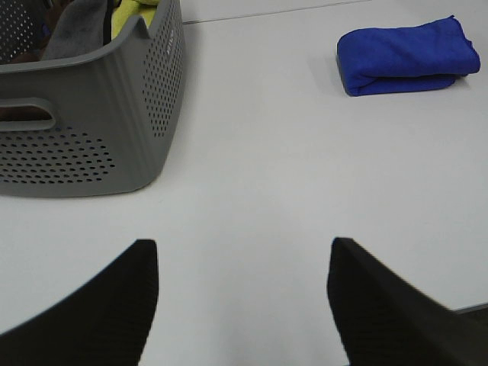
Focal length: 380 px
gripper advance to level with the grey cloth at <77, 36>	38.6 centimeters
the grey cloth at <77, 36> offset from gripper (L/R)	Left: 19.4 centimeters
